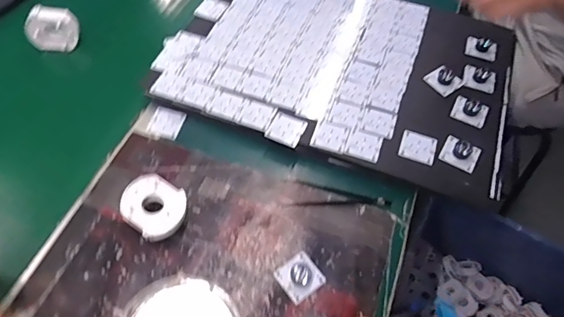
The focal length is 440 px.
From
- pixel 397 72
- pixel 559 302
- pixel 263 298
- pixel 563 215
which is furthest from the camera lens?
pixel 563 215

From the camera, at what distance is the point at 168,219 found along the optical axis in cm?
49.7

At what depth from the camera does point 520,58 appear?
1.012m

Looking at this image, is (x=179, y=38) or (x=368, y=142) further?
(x=179, y=38)

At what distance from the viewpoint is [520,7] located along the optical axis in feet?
1.792

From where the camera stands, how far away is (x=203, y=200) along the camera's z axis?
55.0 centimetres

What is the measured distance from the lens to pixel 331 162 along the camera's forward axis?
22.71 inches

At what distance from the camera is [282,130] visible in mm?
581

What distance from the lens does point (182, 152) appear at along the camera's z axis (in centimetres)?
58.8

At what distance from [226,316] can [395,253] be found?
0.209 m

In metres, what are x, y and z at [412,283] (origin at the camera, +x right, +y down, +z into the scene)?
(0.367, 0.353, 1.235)

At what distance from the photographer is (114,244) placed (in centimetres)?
51.0

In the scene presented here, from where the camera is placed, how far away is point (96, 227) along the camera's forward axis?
52.2 cm

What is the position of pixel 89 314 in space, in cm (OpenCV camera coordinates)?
(-20.4, 16.5, 46.5)

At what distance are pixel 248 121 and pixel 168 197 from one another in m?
0.148

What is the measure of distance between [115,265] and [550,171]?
1.365 meters

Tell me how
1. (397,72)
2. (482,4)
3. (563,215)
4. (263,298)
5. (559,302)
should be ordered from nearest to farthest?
(263,298) → (482,4) → (397,72) → (559,302) → (563,215)

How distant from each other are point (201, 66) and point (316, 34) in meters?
0.187

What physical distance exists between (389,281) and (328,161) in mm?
168

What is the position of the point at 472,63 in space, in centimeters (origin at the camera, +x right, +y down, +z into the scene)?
(29.6, -14.8, 68.2)

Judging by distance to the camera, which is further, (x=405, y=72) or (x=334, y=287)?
(x=405, y=72)

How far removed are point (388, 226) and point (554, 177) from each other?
112.6cm
